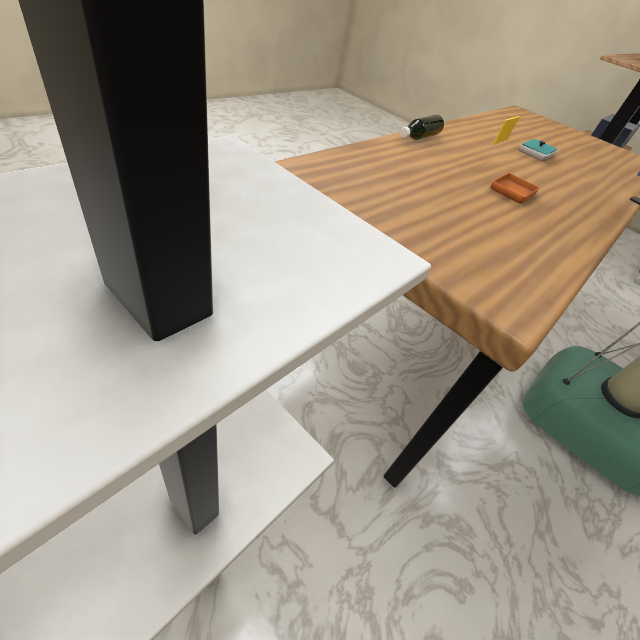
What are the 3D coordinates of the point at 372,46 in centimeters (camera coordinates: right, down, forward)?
(55.6, -289.7, 396.0)

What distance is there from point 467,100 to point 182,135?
418.3cm

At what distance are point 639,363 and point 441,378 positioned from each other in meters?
0.687

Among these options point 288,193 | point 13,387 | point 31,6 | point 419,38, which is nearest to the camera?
point 31,6

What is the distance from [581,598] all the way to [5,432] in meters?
1.544

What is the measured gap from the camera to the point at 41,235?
0.320 m

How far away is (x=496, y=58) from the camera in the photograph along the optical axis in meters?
3.258

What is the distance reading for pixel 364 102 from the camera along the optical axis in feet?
13.941

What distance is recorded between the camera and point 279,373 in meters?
0.277

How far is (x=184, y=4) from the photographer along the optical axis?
15.4cm

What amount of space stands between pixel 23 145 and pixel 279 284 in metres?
2.867

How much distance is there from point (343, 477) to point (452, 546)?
38.8 centimetres

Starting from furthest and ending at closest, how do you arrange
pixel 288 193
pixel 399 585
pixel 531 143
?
pixel 531 143 → pixel 399 585 → pixel 288 193

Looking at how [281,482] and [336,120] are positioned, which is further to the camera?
[336,120]

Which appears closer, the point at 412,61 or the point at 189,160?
the point at 189,160

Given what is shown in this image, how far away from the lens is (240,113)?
3.328 meters

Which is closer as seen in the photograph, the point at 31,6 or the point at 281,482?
the point at 31,6

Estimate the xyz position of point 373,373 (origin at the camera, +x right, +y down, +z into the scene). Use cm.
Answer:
(22.6, 22.6, 157.7)

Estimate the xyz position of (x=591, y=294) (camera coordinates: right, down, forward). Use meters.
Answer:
(1.685, -0.158, 2.320)

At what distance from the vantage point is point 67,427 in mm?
214

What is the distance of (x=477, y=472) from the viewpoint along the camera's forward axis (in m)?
1.351

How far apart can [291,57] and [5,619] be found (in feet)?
14.685

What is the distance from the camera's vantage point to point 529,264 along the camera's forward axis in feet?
2.922
